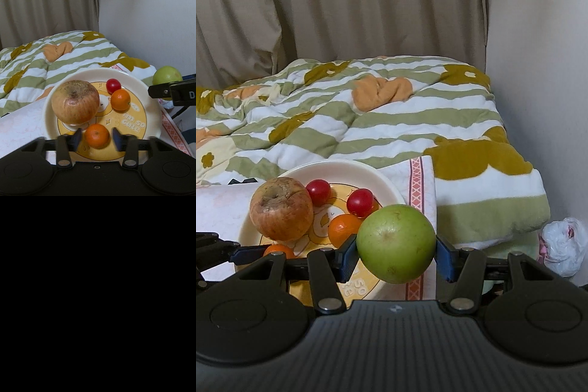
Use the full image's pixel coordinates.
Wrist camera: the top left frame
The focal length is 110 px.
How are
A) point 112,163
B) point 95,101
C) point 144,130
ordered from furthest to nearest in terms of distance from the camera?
point 144,130 → point 95,101 → point 112,163

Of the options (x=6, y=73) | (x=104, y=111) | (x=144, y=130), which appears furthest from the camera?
(x=6, y=73)

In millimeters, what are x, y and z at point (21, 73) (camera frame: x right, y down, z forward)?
(-445, -148, 538)

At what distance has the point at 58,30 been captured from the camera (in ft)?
3.42

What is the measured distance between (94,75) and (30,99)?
13.96 inches

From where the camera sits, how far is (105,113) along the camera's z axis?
0.660 ft

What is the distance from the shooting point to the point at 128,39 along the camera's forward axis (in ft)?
2.57

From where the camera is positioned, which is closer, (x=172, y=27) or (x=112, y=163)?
(x=112, y=163)

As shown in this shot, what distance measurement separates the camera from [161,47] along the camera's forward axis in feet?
1.82

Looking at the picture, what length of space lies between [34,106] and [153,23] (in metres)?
0.73

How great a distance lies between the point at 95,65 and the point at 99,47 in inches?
10.38

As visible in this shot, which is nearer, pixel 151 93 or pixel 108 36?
pixel 151 93

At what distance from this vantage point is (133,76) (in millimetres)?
224

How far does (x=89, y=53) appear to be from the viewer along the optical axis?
2.175 ft

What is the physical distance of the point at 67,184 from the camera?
0.04 m

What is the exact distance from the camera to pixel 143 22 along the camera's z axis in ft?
1.88

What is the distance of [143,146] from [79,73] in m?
0.18

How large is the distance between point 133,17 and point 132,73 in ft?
1.73

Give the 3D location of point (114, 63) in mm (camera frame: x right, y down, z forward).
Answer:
(71, -148, 472)

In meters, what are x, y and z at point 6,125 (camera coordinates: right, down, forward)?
(-0.201, 0.056, 0.180)

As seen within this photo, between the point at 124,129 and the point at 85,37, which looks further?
the point at 85,37

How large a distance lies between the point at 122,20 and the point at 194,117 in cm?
85.5

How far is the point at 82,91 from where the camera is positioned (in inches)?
6.00
